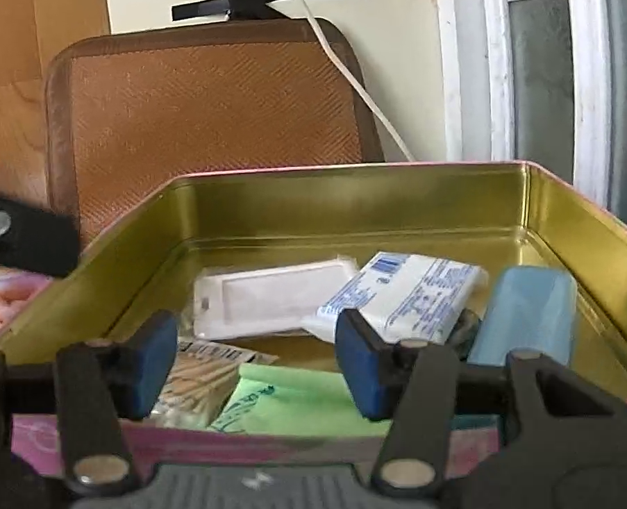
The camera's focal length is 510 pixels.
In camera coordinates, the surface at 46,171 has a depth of 20.2 inches.
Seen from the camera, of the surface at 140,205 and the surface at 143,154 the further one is the surface at 143,154.
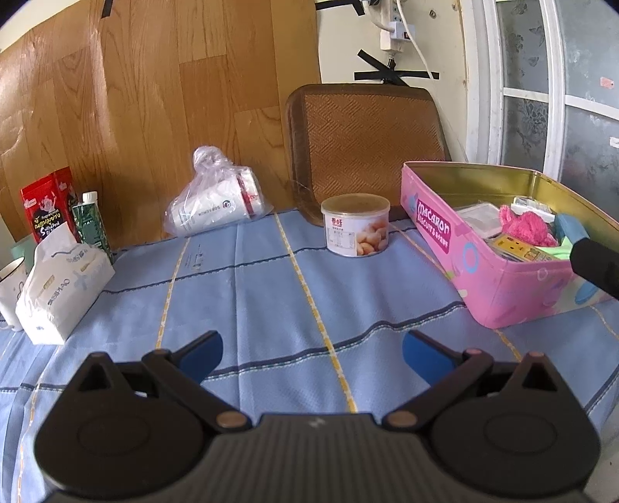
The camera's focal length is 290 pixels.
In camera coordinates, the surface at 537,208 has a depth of 13.9 inches.
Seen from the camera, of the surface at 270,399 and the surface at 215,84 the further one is the surface at 215,84.
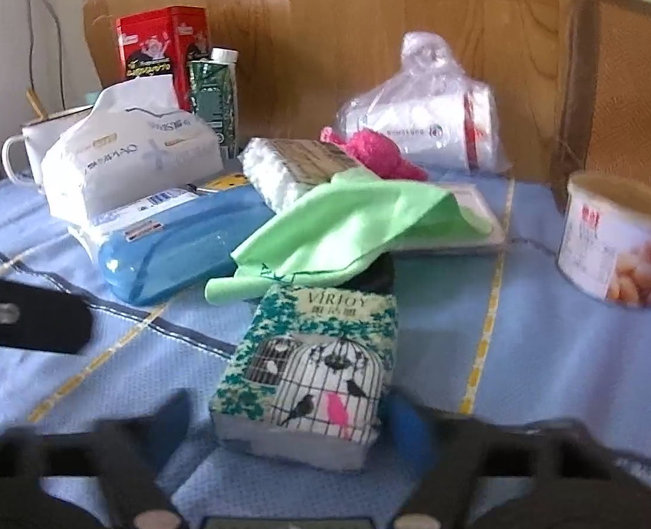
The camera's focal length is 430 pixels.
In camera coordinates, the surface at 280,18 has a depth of 19.4 inches.
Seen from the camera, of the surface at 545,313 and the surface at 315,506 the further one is the surface at 545,313.
